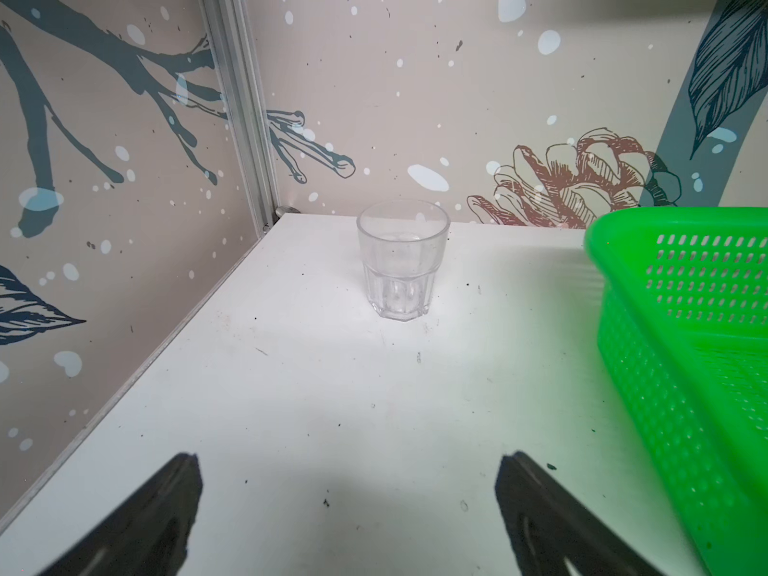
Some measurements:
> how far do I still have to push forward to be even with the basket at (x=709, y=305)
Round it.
About 6 inches along the axis.
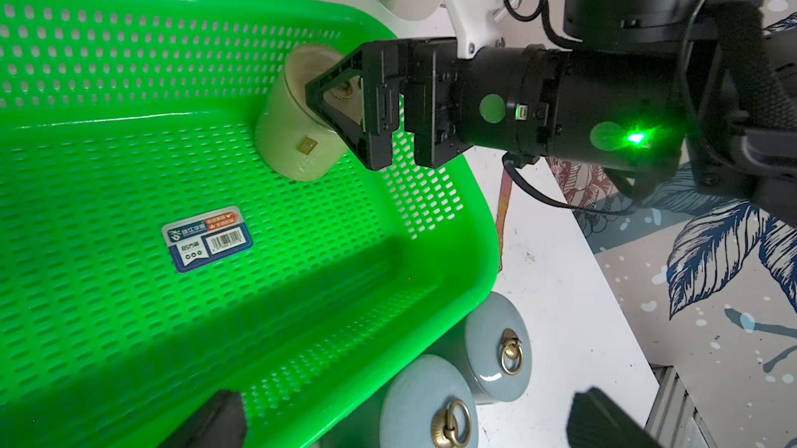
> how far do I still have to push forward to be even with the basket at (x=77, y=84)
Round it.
About 7 inches along the axis.
